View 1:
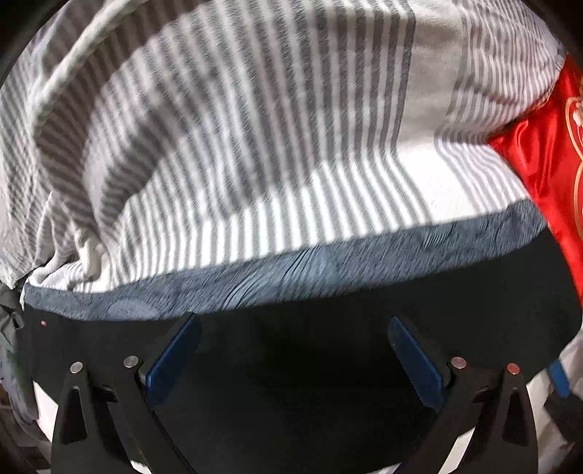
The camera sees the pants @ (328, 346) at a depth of 13.4 cm.
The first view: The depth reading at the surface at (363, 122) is 16.9 cm.
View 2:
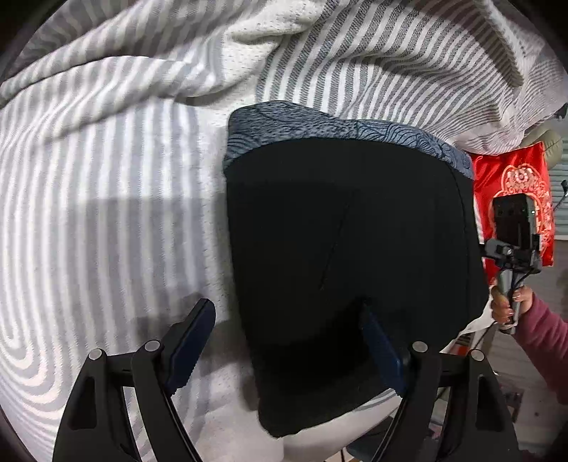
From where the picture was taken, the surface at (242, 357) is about 15.0 cm away.
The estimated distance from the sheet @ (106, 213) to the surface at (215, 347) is 11.7 cm.
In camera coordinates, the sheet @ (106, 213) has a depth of 10.1 cm.
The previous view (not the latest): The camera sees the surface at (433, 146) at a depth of 18.2 cm.
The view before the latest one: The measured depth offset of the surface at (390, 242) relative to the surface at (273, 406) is 3.0 cm.
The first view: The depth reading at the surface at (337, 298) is 14.8 cm.
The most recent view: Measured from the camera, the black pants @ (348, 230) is 10.9 cm away.
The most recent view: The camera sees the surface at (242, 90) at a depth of 15.7 cm.
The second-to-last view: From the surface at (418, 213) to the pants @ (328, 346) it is 12.5 cm.
